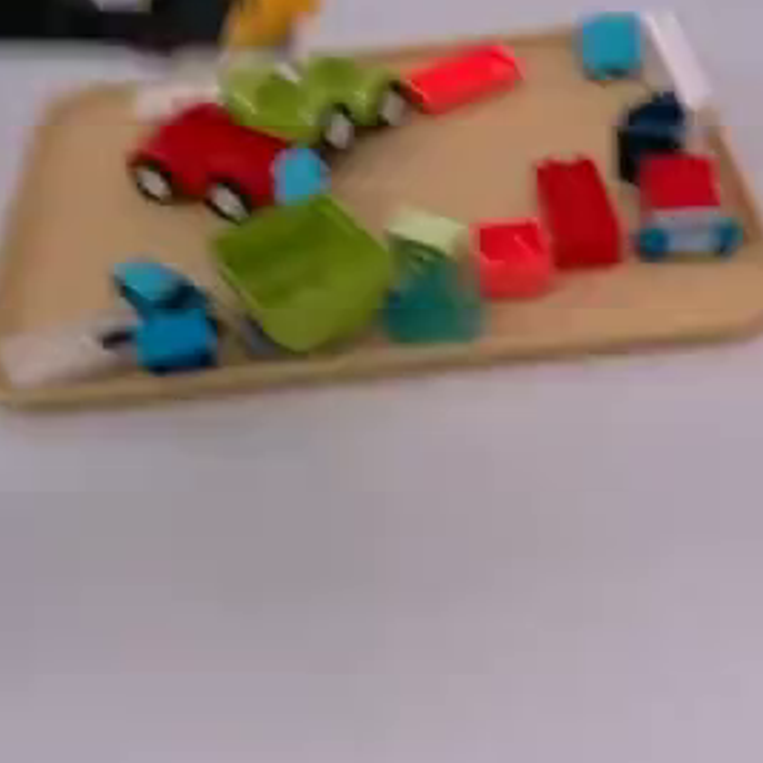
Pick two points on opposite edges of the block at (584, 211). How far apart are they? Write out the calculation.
Physical span ≈ 3.2 cm
Opposite edges: (544, 218), (612, 207)
Span in the image = √((612 - 544)² + (218 - 207)²) = 69 px
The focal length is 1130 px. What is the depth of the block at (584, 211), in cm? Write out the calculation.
Depth = focal length · physical span / span in the image = 1130 · 3.2 / 69 = 52.4 cm
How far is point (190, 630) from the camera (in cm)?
42.3
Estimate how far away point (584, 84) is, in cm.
64.5
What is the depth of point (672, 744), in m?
0.37
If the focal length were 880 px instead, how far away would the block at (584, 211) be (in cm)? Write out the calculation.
Depth = focal length · physical span / span in the image = 880 · 3.2 / 69 = 40.8 cm
